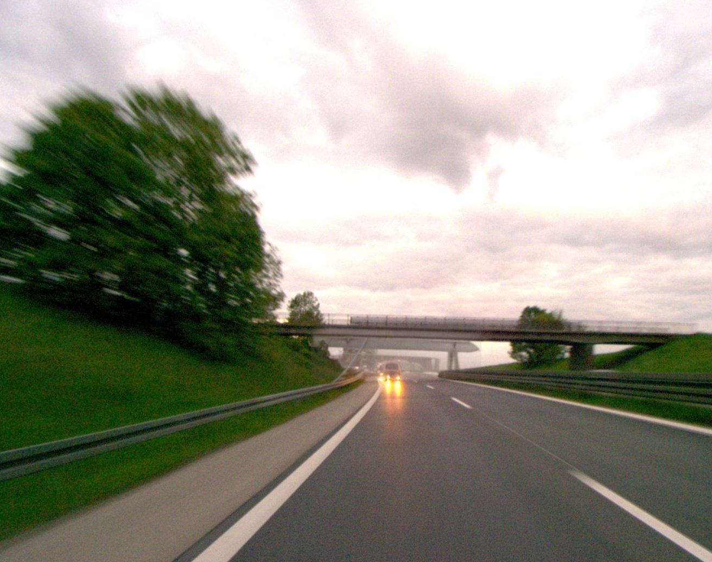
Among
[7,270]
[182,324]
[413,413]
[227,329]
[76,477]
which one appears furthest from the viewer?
[227,329]

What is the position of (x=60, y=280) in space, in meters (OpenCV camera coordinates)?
(-11.68, 0.20, 21.83)

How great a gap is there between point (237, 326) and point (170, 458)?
66.5ft

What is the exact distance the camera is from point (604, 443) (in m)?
9.02

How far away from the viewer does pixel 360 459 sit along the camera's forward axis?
8.72 metres

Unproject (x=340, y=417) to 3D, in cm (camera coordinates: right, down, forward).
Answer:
(-48, 468, 1654)

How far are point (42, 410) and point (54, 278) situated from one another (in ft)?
53.2

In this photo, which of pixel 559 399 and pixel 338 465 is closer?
pixel 338 465

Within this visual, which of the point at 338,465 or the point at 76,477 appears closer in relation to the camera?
the point at 76,477

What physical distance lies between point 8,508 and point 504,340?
58.8 m

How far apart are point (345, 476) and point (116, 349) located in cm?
1532

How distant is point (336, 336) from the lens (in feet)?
193

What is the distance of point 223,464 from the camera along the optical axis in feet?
29.4

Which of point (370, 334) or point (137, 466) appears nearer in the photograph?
point (137, 466)

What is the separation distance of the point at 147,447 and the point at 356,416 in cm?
928

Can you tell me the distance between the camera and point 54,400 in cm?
1266

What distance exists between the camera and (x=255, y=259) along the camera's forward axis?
29.1 m

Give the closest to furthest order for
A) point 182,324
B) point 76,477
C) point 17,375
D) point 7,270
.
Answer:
point 76,477 < point 17,375 < point 7,270 < point 182,324

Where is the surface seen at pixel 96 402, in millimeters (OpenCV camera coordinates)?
(-6820, 3321, 13753)

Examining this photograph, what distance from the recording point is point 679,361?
4343 cm

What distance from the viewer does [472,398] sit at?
2291cm

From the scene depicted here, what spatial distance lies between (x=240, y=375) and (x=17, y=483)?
20331mm

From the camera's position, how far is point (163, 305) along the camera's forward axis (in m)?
28.3
